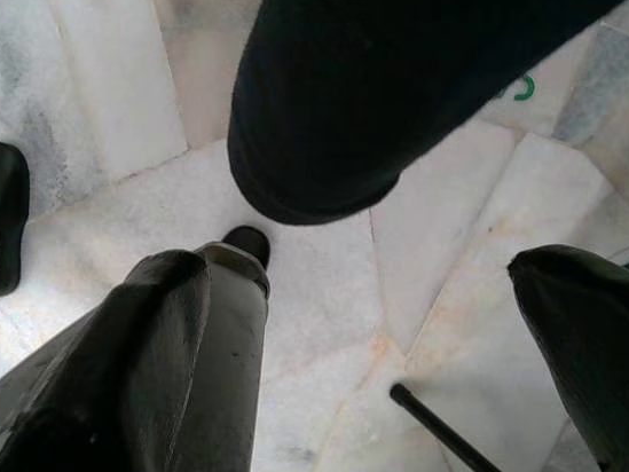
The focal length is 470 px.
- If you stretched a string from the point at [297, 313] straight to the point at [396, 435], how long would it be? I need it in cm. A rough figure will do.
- About 24 centimeters.
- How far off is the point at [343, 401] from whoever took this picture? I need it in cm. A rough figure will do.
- Maybe 67 centimeters.
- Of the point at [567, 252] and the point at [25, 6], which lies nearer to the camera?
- Pretty sure it's the point at [567, 252].
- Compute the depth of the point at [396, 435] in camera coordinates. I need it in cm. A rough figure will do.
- Estimated at 69 centimeters.
